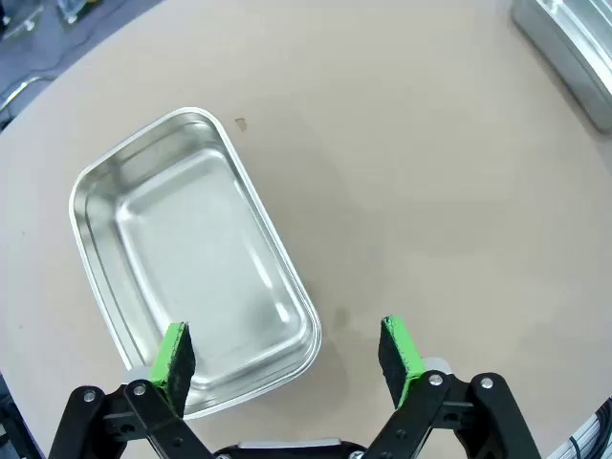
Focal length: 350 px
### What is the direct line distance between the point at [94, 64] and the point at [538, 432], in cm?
~54.7 cm

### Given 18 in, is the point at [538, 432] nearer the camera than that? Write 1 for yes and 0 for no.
1

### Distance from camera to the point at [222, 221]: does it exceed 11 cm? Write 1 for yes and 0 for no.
1

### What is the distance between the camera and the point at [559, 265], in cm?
~23.1 cm

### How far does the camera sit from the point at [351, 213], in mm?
~246 mm

